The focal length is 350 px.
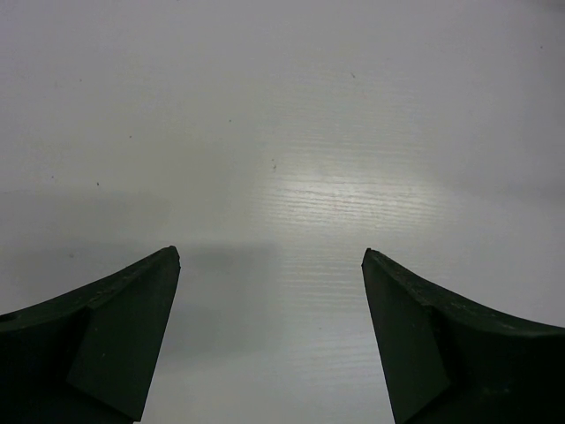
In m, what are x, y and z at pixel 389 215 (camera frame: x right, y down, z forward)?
(0.080, 0.002, 0.267)

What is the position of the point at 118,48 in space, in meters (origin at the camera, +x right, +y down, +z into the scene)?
(-0.112, -0.111, 0.231)

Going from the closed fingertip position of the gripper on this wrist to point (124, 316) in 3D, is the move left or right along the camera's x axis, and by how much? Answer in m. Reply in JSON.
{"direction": "left", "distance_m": 0.040}

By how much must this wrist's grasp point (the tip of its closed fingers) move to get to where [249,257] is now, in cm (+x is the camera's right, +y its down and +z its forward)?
(-1.9, 1.4, 9.8)

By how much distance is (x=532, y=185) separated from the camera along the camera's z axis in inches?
11.48

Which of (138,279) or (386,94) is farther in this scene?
(386,94)

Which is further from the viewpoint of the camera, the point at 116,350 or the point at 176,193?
the point at 176,193

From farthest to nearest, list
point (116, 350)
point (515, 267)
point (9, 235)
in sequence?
1. point (515, 267)
2. point (9, 235)
3. point (116, 350)

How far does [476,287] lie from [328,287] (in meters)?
0.126

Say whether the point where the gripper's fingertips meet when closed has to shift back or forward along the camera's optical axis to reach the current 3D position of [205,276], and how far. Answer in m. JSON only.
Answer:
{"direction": "forward", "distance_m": 0.092}

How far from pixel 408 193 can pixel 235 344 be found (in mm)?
172

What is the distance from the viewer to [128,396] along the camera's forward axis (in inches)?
4.06

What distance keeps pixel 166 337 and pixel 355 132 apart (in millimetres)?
201

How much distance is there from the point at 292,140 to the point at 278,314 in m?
0.127

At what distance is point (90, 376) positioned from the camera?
0.084m

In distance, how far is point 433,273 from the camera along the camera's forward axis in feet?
0.899

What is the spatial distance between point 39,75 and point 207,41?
110mm

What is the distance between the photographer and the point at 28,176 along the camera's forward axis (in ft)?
0.722

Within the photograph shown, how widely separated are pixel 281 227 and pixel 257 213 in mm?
20

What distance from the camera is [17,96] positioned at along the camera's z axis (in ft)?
0.718

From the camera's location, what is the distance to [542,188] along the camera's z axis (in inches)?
11.55

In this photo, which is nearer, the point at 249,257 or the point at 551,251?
the point at 249,257

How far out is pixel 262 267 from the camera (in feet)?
0.815

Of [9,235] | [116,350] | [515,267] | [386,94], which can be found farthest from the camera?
[515,267]

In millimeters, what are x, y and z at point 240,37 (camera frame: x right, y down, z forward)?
(-32, -125, 246)

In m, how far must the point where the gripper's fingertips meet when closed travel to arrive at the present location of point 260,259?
0.101

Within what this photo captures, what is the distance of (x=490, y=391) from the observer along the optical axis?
0.060m
